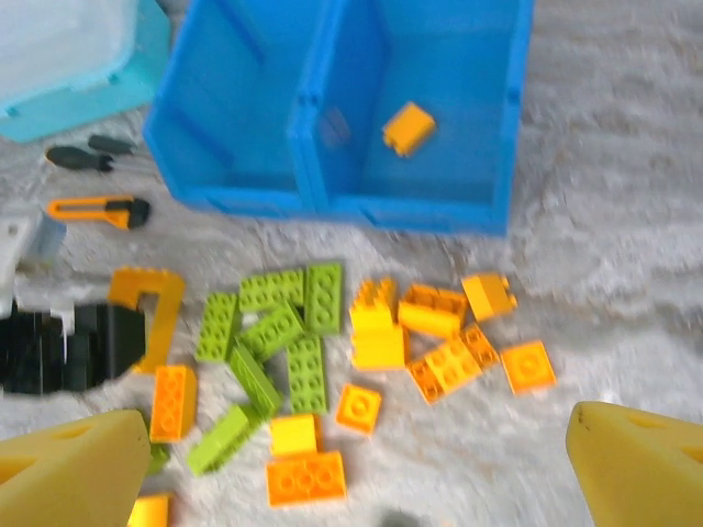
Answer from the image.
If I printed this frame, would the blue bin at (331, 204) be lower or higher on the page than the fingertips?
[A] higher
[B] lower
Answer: A
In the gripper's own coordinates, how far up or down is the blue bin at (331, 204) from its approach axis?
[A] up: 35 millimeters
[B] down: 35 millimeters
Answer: B
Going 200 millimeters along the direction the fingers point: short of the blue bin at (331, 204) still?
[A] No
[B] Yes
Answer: B
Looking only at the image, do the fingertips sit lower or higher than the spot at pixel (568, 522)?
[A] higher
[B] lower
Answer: A
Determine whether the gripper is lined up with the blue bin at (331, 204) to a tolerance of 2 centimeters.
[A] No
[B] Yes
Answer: A
